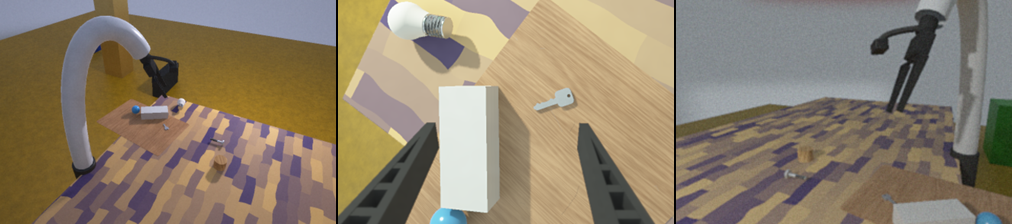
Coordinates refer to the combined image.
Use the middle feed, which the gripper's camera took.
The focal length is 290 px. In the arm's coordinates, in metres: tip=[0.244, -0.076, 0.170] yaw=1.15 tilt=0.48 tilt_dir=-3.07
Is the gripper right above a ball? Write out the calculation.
Ball: pixel (448, 221)
Spot straight below the gripper: (564, 102)
Offset right in the picture: about -0.126 m
Offset up in the picture: about -0.134 m
Picture right, in the arm's axes = (cos(yaw), sin(yaw)) = (cos(1.15), sin(1.15)) = (0.408, 0.913)
Picture up, in the arm's axes = (-sin(yaw), cos(yaw)) = (-0.913, 0.408)
Move = offset right * picture right + offset up * picture up = -0.126 * (0.408, 0.913) + (-0.134) * (-0.913, 0.408) = (0.071, -0.170) m
New position = tip + move = (0.244, -0.076) + (0.071, -0.170) = (0.315, -0.246) m
Length of the move = sqrt(0.071^2 + (-0.170)^2) = 0.184 m
Lined up (within 0.02 m)? 0.184 >= 0.02, so no
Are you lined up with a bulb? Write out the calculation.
Bulb: pixel (417, 22)
Spot straight below the gripper: (564, 102)
Offset right in the picture: about -0.164 m
Offset up in the picture: about 0.090 m
Picture right, in the arm's axes = (cos(yaw), sin(yaw)) = (cos(1.15), sin(1.15)) = (0.408, 0.913)
Picture up, in the arm's axes = (-sin(yaw), cos(yaw)) = (-0.913, 0.408)
Move = offset right * picture right + offset up * picture up = -0.164 * (0.408, 0.913) + 0.090 * (-0.913, 0.408) = (-0.149, -0.113) m
New position = tip + move = (0.244, -0.076) + (-0.149, -0.113) = (0.095, -0.189) m
Length of the move = sqrt((-0.149)^2 + (-0.113)^2) = 0.187 m
Lined up (within 0.02 m)? 0.187 >= 0.02, so no
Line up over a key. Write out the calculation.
Key: pixel (558, 99)
Spot straight below the gripper: (564, 102)
Offset right in the picture: about -0.007 m
Offset up in the picture: about 0.003 m
Picture right, in the arm's axes = (cos(yaw), sin(yaw)) = (cos(1.15), sin(1.15)) = (0.408, 0.913)
Picture up, in the arm's axes = (-sin(yaw), cos(yaw)) = (-0.913, 0.408)
Move = offset right * picture right + offset up * picture up = -0.007 * (0.408, 0.913) + 0.003 * (-0.913, 0.408) = (-0.006, -0.005) m
New position = tip + move = (0.244, -0.076) + (-0.006, -0.005) = (0.238, -0.081) m
Length of the move = sqrt((-0.006)^2 + (-0.005)^2) = 0.008 m
Lined up before moving (within 0.02 m)? 0.008 < 0.02, so yes
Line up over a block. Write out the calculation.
Block: pixel (469, 148)
Spot straight below the gripper: (564, 102)
Offset right in the picture: about -0.098 m
Offset up in the picture: about -0.049 m
Picture right, in the arm's axes = (cos(yaw), sin(yaw)) = (cos(1.15), sin(1.15)) = (0.408, 0.913)
Picture up, in the arm's axes = (-sin(yaw), cos(yaw)) = (-0.913, 0.408)
Move = offset right * picture right + offset up * picture up = -0.098 * (0.408, 0.913) + (-0.049) * (-0.913, 0.408) = (0.005, -0.109) m
New position = tip + move = (0.244, -0.076) + (0.005, -0.109) = (0.249, -0.185) m
Length of the move = sqrt(0.005^2 + (-0.109)^2) = 0.109 m
Lined up before moving (within 0.02 m)? 0.109 >= 0.02, so no
